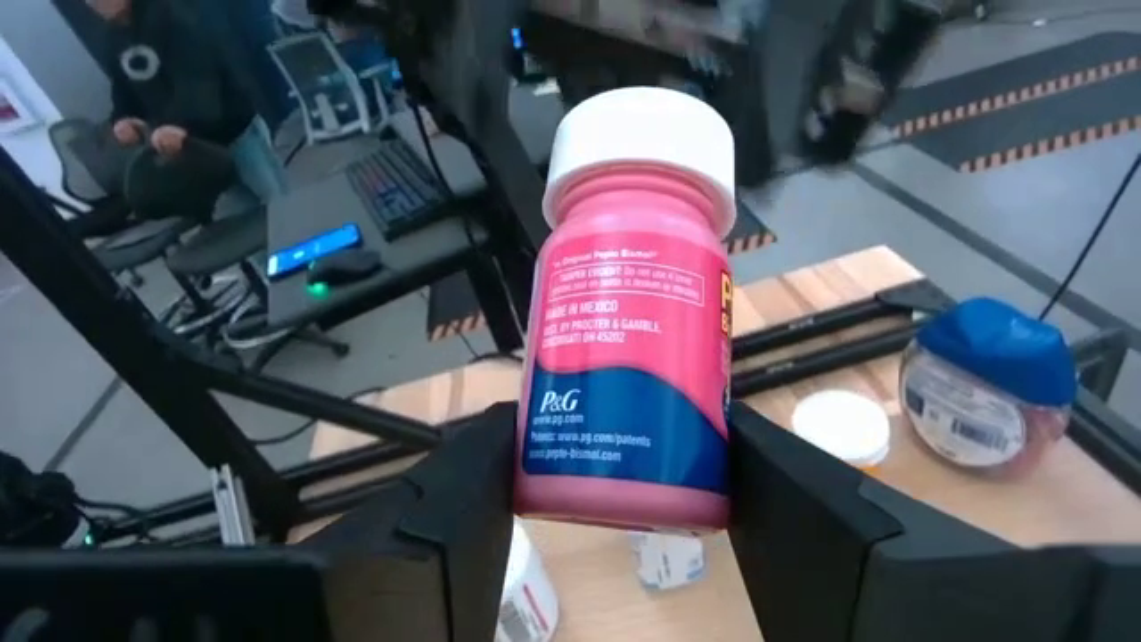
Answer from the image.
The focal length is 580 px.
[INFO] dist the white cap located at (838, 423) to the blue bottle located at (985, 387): 7cm
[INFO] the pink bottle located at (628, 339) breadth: 3cm
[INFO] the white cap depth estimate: 29cm
